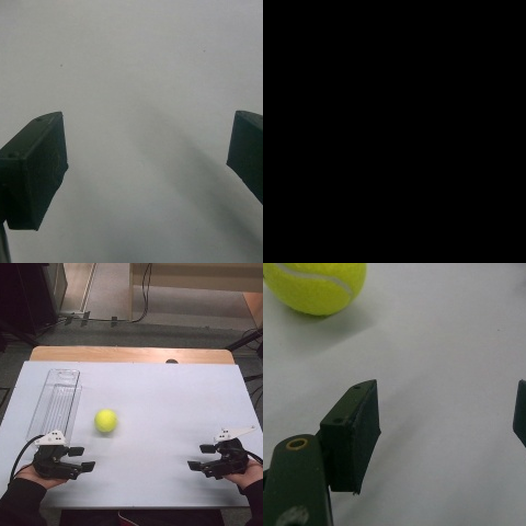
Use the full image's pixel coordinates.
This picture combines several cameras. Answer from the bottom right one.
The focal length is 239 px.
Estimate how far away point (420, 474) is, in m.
0.144
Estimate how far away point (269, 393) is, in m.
0.137
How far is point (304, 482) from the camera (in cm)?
5.4
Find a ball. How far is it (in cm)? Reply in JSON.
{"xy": [314, 284], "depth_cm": 13.5}
